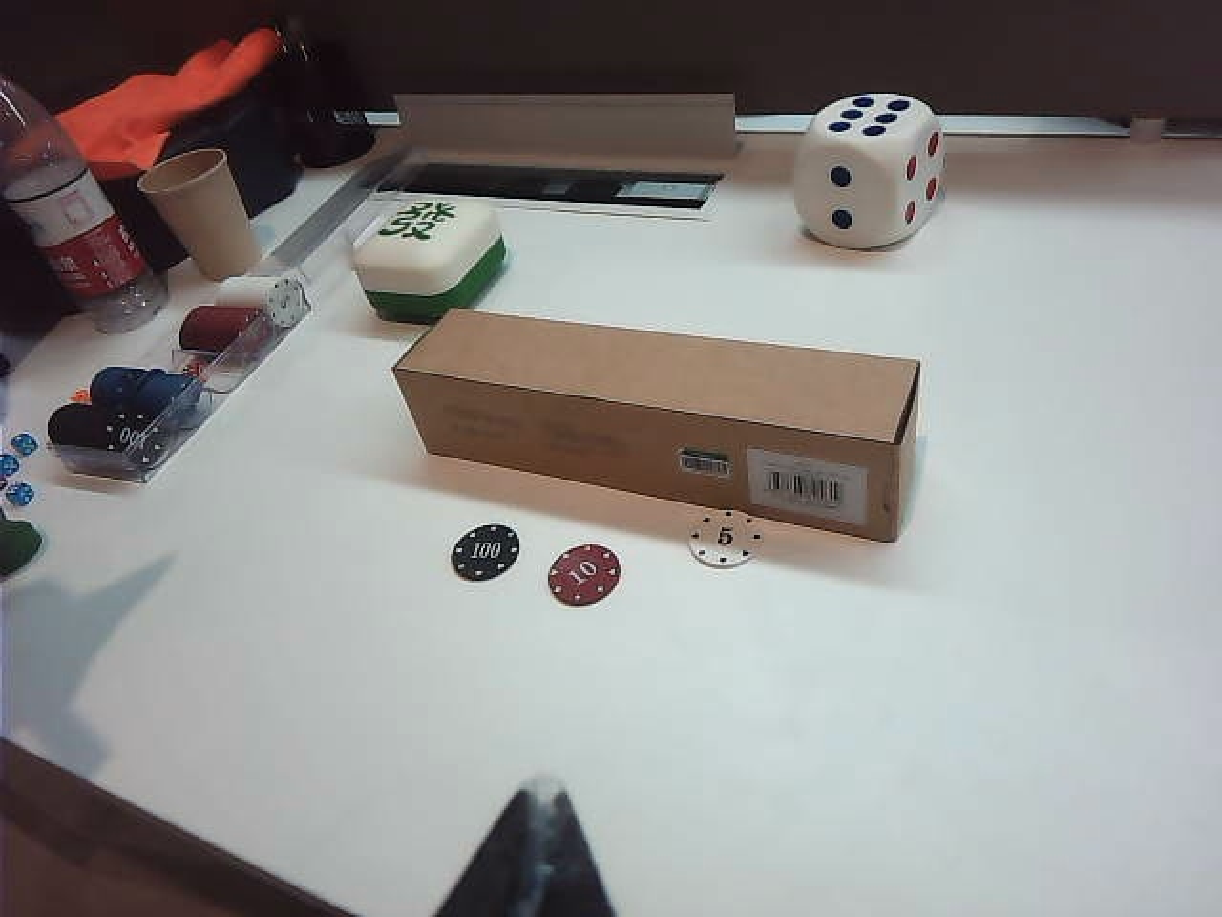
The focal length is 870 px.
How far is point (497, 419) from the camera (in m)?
0.503
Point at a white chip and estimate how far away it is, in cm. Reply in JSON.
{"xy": [724, 541], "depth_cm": 45.5}
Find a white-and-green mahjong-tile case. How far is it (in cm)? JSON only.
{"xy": [430, 258], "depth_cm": 62.6}
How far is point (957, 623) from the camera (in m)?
0.399
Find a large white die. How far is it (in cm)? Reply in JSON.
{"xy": [869, 170], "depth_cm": 58.8}
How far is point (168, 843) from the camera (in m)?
0.425
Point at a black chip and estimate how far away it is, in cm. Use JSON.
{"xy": [487, 554], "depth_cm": 48.0}
